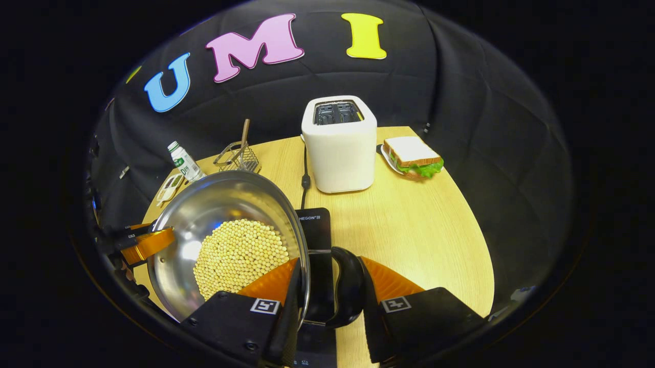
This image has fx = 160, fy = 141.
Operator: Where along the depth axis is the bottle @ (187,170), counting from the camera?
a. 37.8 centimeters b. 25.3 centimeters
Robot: a
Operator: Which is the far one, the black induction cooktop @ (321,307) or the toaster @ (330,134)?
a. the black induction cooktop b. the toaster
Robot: b
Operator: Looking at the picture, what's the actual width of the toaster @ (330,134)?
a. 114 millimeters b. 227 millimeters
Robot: a
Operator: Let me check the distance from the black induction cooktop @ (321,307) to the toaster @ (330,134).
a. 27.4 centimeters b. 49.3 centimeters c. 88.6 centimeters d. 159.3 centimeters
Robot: a
